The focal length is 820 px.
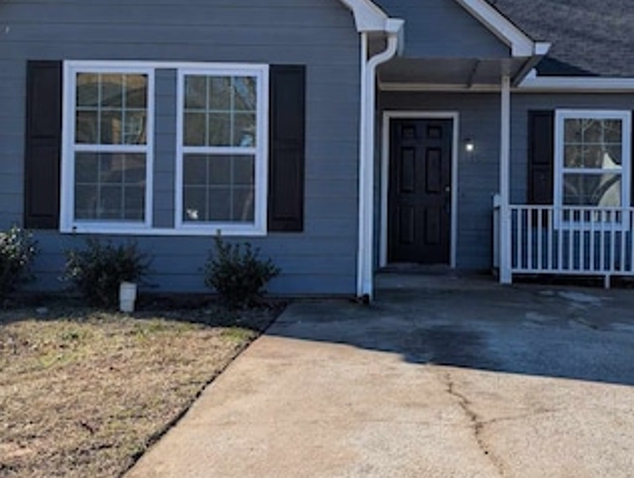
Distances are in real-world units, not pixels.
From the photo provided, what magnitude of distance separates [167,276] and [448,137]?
179 inches

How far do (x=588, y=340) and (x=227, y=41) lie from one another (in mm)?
4355

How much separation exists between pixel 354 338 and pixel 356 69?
9.14ft

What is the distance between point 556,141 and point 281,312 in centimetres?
493

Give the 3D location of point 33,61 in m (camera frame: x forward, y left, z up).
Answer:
(8.12, 2.73, 1.73)

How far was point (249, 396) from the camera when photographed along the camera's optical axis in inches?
195

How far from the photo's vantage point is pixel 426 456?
386cm

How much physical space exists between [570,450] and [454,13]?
6.15 meters

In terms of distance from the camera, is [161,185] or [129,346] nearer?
[129,346]

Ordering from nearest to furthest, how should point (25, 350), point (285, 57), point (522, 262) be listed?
1. point (25, 350)
2. point (285, 57)
3. point (522, 262)

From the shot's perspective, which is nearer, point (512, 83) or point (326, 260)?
point (326, 260)

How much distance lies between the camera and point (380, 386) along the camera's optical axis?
16.8 feet

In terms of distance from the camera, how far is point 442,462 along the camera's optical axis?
3.78 meters

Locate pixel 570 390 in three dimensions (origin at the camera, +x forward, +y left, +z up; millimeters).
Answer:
(4981, -1567, -932)

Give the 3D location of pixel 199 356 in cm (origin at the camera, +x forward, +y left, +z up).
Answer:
(595, 81, -82)

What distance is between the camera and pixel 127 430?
4.31 m

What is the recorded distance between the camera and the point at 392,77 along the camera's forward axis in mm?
10275

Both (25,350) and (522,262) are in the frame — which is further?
(522,262)

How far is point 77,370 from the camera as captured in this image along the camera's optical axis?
5.58 m

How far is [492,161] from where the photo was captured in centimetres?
1080

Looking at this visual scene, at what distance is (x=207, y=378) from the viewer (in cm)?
533

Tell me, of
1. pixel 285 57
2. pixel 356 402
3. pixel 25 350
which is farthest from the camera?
pixel 285 57

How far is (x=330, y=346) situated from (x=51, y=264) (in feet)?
11.1
